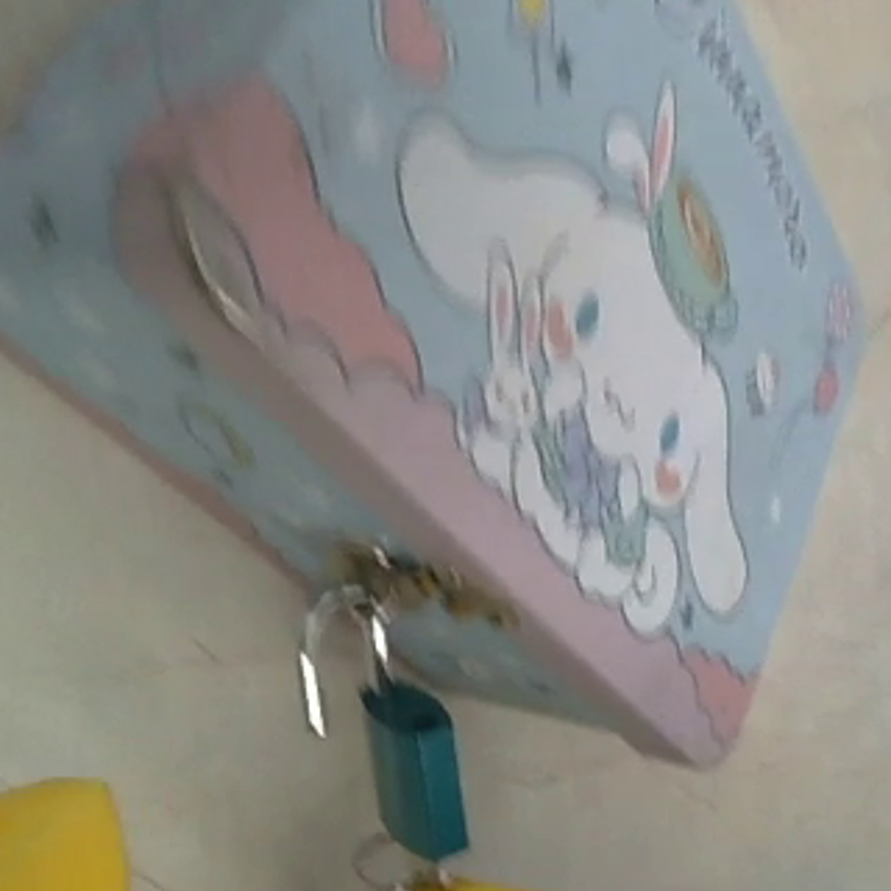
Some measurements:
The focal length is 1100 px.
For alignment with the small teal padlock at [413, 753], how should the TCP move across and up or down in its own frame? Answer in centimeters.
Left: 2.3 cm, down: 5.7 cm.
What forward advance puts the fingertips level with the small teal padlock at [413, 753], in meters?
Roughly 0.072 m.
